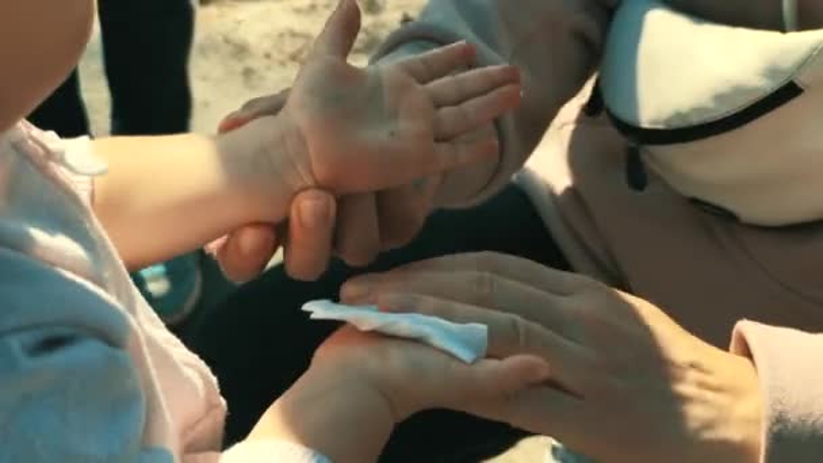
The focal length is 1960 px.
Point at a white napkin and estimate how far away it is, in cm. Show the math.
Position in the image: (409, 328)
Endpoints: (303, 305), (487, 345)
Apparent size = sqrt((487 - 303)^2 + (345 - 305)^2) = 188 px
Real size: about 8.3 cm
Distance from the camera = focal length * real size / apparent size = 1960 * 8.3 / 188 = 86.5 cm
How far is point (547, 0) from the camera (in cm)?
102.1
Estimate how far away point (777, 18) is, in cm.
96.3
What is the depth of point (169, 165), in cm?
94.7
